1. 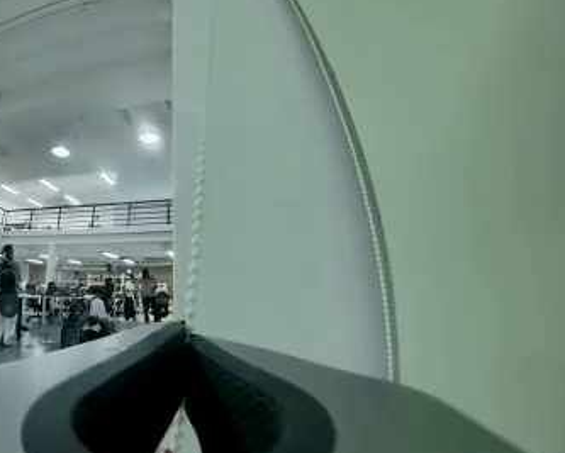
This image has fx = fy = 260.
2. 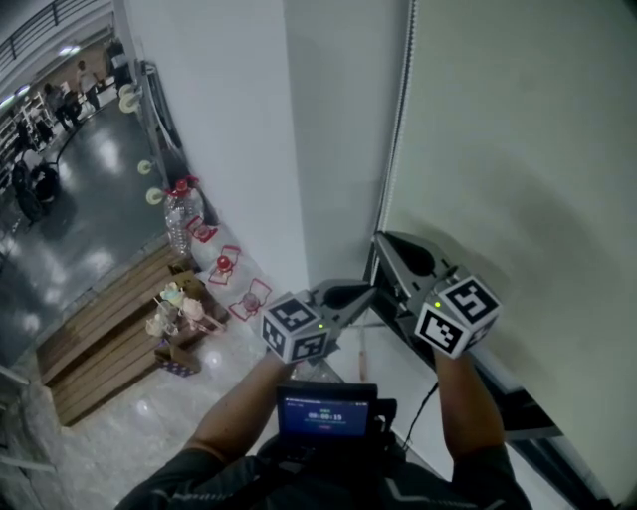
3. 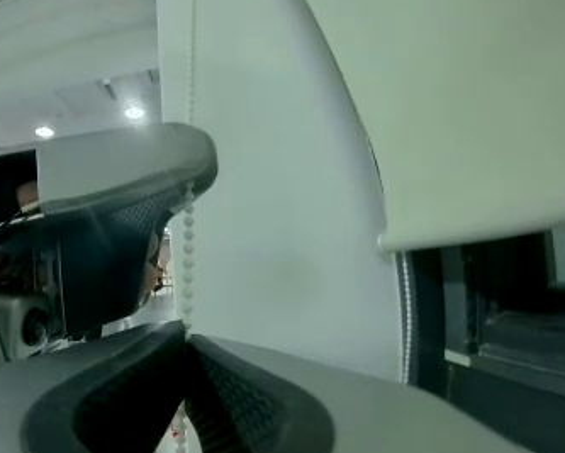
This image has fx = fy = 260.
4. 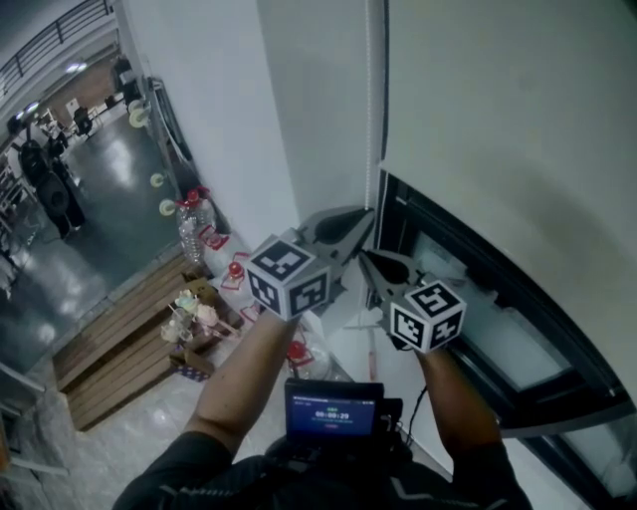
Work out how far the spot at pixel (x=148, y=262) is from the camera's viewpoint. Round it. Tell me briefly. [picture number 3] 13cm from the camera.
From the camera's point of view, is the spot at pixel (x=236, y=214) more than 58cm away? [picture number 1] No
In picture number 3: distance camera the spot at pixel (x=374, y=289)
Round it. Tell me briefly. Estimated at 30cm.
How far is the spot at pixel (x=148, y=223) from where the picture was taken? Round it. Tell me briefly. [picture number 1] Looks like 382cm.
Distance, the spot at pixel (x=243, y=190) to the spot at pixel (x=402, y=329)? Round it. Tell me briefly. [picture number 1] Just about 23cm.
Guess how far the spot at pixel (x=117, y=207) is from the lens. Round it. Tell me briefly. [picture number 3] About 9cm.
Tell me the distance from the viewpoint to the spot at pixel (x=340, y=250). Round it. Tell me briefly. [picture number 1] Depth: 29cm.
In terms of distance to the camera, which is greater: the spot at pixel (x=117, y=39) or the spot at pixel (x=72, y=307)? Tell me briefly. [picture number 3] The spot at pixel (x=117, y=39), by depth.
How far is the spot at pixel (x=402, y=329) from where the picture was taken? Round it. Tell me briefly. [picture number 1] Maybe 28cm.
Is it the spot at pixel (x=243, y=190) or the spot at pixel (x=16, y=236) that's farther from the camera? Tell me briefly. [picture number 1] The spot at pixel (x=16, y=236) sits farther back.
